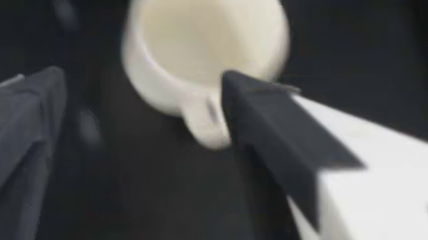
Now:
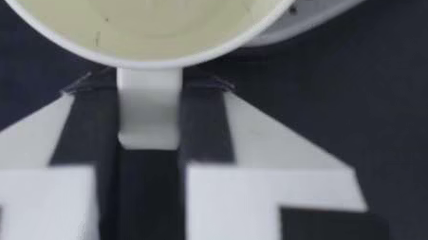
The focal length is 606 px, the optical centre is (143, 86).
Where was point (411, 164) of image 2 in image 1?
out of view
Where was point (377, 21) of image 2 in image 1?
out of view
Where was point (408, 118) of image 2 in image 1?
out of view
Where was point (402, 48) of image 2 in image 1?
out of view
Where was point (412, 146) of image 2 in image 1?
out of view
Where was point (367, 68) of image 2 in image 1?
out of view
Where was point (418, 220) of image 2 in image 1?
[299, 7]
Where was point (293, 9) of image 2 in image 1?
out of view
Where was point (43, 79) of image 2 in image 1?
out of view
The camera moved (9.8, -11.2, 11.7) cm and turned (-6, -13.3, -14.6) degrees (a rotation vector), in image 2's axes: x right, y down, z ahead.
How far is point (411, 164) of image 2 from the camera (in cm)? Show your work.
Match in image 1: out of view, so can't triangulate
Estimated depth ≈ 26.1 cm
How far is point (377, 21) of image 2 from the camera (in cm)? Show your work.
Match in image 1: out of view, so can't triangulate
Estimated depth ≈ 26.9 cm
